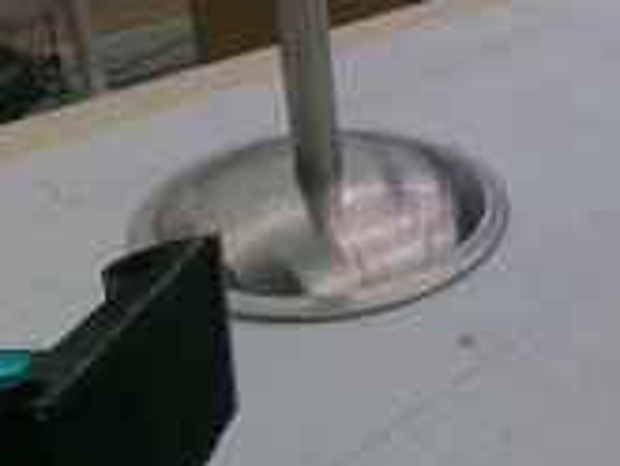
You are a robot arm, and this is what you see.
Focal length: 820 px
The spot at pixel x=227, y=257 sits 304 mm from the camera.
From the camera, the spot at pixel x=422, y=16 is more distant than the spot at pixel x=9, y=216 by 212 mm.
A string stretched from the spot at pixel x=99, y=80 to the spot at pixel x=9, y=216 would measure 1755 mm.
